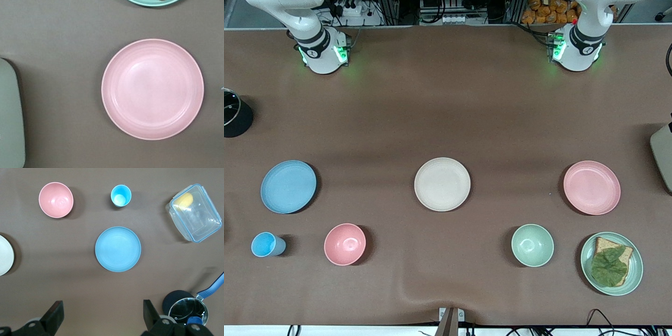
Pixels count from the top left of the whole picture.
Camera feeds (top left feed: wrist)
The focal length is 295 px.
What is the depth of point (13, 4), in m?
0.57
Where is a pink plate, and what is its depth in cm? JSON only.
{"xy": [152, 90], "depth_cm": 59.4}
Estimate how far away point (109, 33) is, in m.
0.58
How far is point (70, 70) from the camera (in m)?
0.59
